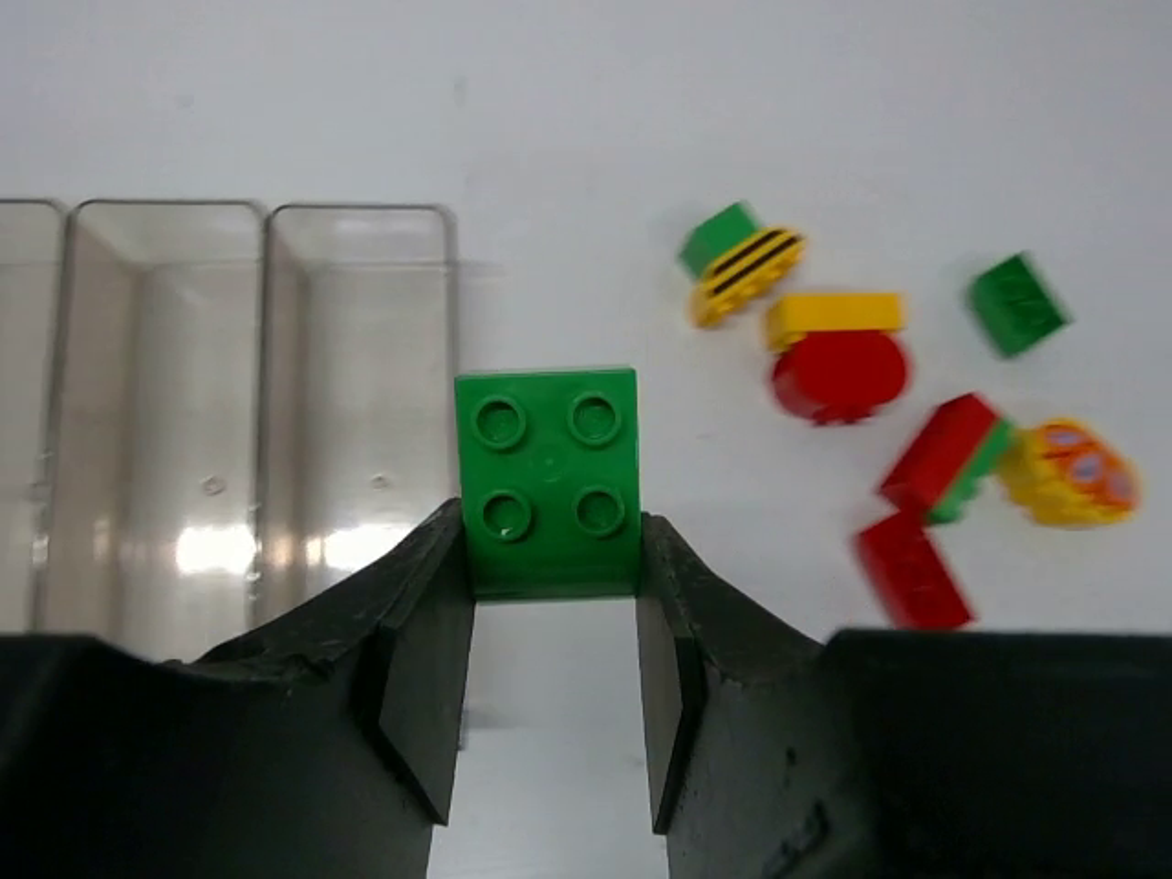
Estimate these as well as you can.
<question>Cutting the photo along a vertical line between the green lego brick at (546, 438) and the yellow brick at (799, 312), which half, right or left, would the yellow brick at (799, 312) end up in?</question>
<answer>Right.</answer>
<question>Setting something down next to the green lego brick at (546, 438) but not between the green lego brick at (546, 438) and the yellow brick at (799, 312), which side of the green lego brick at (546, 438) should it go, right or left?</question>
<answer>Left.</answer>
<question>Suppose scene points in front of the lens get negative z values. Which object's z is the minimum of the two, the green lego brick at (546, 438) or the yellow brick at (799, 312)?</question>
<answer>The yellow brick.</answer>
